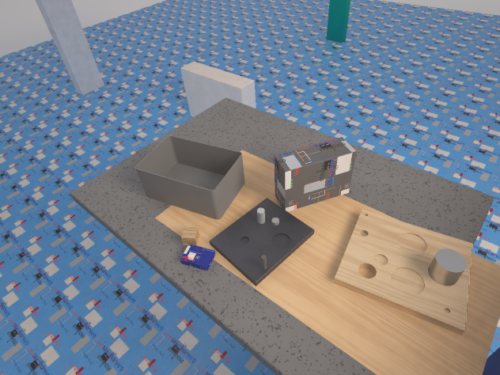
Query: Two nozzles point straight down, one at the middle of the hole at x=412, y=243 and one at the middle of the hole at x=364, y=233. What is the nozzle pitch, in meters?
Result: 0.083 meters
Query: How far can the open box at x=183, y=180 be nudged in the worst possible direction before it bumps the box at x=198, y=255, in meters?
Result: 0.082 meters
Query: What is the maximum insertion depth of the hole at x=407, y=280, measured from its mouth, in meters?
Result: 0.003 meters
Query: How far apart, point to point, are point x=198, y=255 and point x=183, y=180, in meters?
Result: 0.235 meters
